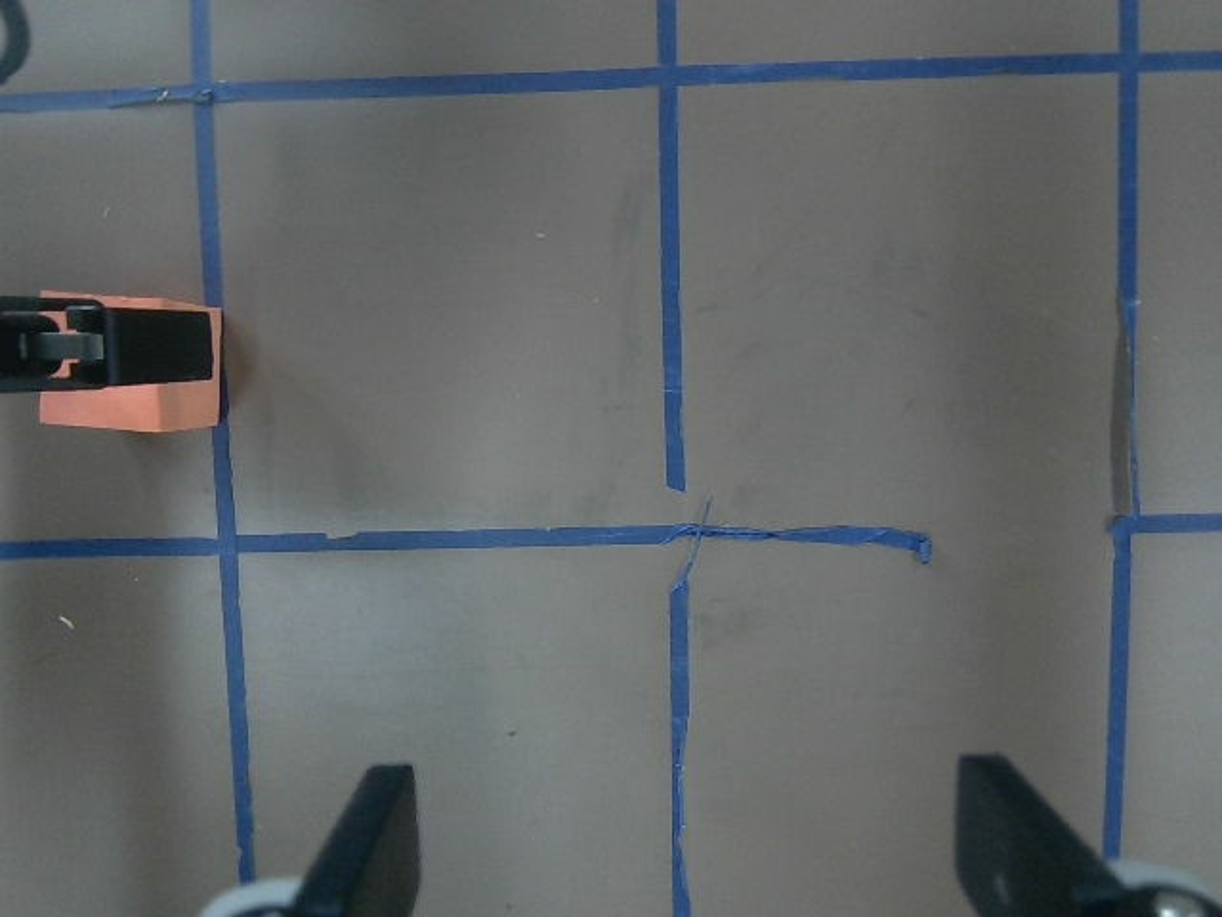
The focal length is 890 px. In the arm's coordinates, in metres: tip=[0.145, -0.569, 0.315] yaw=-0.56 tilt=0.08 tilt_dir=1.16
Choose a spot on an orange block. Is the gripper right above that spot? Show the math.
Orange block: pixel (176, 405)
Spot straight below the gripper: (650, 554)
Offset right in the picture: about -0.230 m
Offset up in the picture: about 0.082 m
Picture right, in the arm's axes = (cos(yaw), sin(yaw)) = (cos(-0.56), sin(-0.56)) = (0.847, -0.531)
Picture up, in the arm's axes = (-sin(yaw), cos(yaw)) = (0.531, 0.847)
Move = offset right * picture right + offset up * picture up = -0.230 * (0.847, -0.531) + 0.082 * (0.531, 0.847) = (-0.151, 0.192) m
New position = tip + move = (0.145, -0.569) + (-0.151, 0.192) = (-0.006, -0.377) m
Length of the move = sqrt((-0.151)^2 + 0.192^2) = 0.244 m
Lined up (within 0.02 m)? 0.244 >= 0.02, so no
